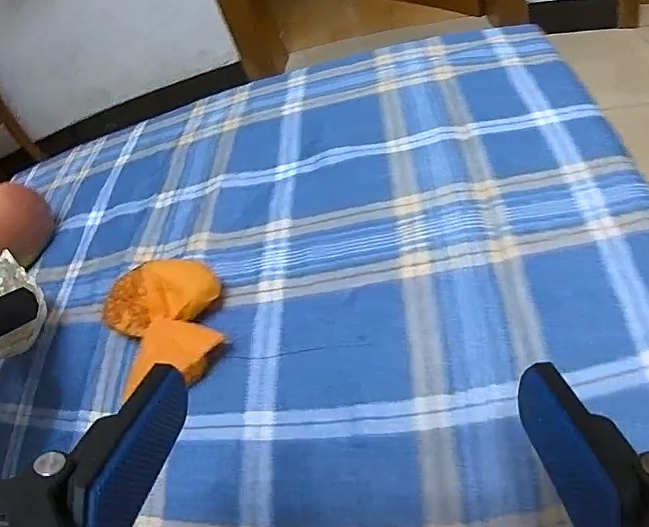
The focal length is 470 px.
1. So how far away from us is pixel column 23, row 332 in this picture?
8.4 in from the camera.
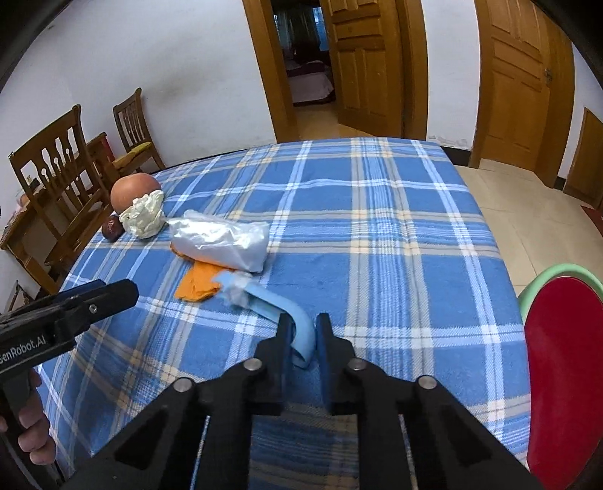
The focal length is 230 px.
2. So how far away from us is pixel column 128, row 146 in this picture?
53.9 in from the camera.
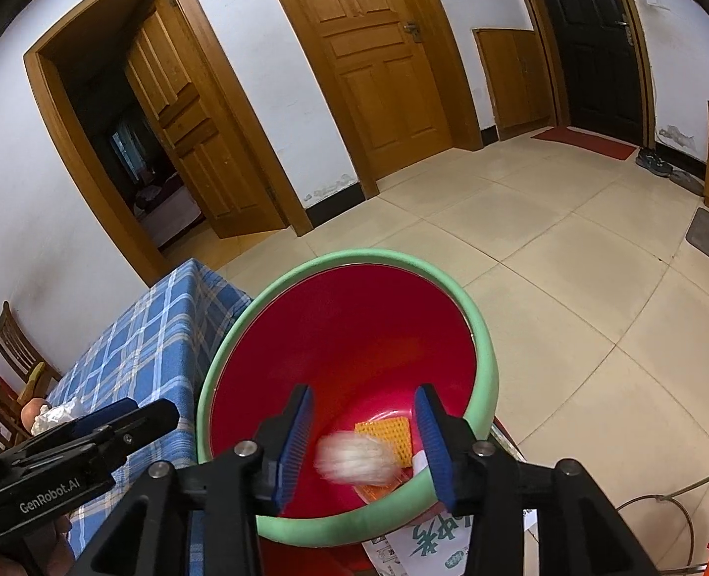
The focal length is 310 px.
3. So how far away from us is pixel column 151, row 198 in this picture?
120.7 in from the camera.
